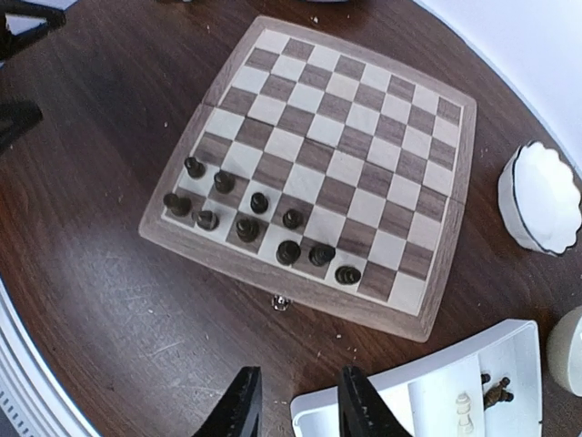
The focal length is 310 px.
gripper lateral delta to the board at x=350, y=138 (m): 0.051 to the right
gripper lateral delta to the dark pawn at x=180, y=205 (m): 0.100 to the left
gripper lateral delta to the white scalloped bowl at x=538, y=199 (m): 0.315 to the right
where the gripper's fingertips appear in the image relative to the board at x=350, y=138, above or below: below
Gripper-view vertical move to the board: up
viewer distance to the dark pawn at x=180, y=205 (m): 0.249
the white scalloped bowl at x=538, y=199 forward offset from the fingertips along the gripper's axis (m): 0.237
